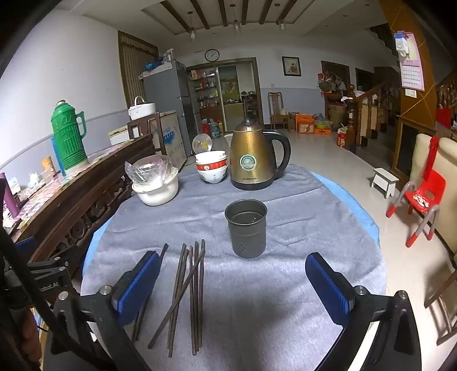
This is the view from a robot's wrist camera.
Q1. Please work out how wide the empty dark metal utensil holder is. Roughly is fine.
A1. Approx. 70 mm

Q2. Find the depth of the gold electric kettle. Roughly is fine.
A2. Approx. 535 mm

